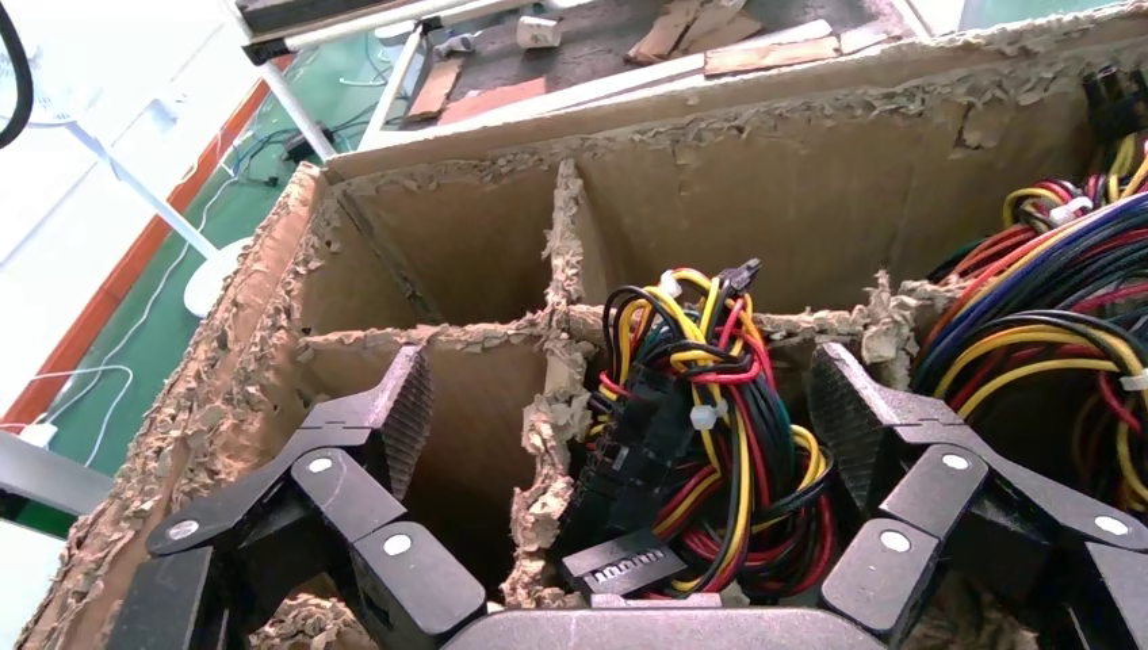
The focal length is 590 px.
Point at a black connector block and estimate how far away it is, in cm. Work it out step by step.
Position in the image: (1113, 88)
Opposite edges: (1112, 67), (1124, 136)
Size in pixels = sqrt((1124 - 1112)**2 + (136 - 67)**2) = 70 px
Real size ~ 2.2 cm
Depth = focal length * real size / size in pixels = 590 * 2.2 / 70 = 18.5 cm
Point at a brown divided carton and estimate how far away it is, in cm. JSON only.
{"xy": [830, 168], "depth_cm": 21.5}
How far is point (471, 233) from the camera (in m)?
0.254
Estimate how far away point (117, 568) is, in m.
0.146
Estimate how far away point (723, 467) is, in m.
0.146
